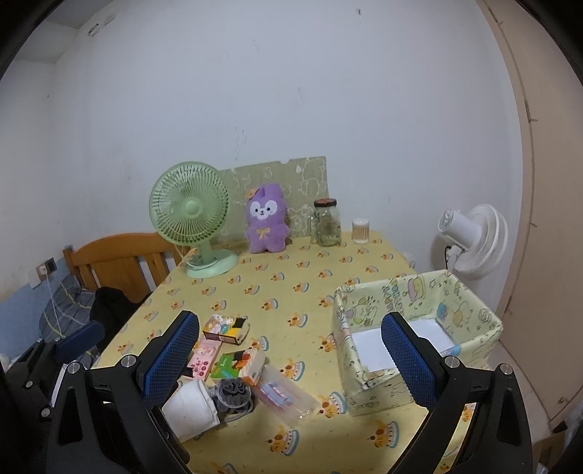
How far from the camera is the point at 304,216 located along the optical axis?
79.5 cm

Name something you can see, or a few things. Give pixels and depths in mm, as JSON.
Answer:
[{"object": "yellow patterned fabric box", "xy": [373, 389], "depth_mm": 171}]

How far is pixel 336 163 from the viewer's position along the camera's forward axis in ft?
2.353

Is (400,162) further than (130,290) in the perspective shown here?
No

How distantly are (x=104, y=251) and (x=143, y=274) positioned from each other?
0.268m

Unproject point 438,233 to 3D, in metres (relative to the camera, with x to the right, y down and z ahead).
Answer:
(0.620, -0.070, 0.790)

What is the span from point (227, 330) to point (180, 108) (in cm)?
77.4

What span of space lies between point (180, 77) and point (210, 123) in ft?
0.835

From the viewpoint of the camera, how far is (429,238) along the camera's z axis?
2.627 ft

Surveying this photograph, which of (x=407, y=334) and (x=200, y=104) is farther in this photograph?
(x=200, y=104)

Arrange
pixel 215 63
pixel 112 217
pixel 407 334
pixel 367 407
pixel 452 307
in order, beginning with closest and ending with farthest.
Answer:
pixel 407 334
pixel 367 407
pixel 452 307
pixel 215 63
pixel 112 217

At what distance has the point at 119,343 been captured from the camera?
35.8cm

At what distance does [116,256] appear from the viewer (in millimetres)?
846

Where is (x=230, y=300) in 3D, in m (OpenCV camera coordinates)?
(-0.136, 0.115, 0.496)

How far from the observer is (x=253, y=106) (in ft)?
2.117

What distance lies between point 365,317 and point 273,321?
0.176 metres

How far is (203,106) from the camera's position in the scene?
639 mm

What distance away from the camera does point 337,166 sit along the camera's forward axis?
72.2 cm
